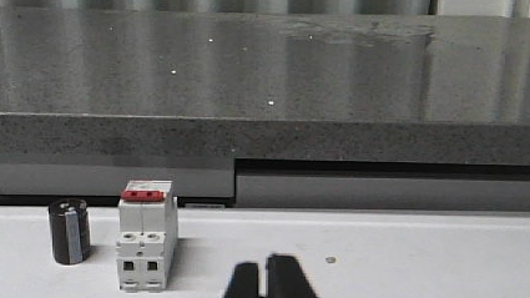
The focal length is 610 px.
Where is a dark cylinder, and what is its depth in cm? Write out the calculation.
Position in the image: (67, 212)
Edge pixels: (66, 200), (73, 263)
Size in pixels = √((73 − 66)² + (263 − 200)²) = 63 px
True size ≈ 5.0 cm
Depth = focal length × true size ÷ size in pixels = 610 × 5.0 ÷ 63 = 48.4 cm
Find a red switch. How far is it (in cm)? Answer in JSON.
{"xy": [129, 196], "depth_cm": 44.3}
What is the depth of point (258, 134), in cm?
55.5
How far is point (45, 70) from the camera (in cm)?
69.3
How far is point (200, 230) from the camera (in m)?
0.540
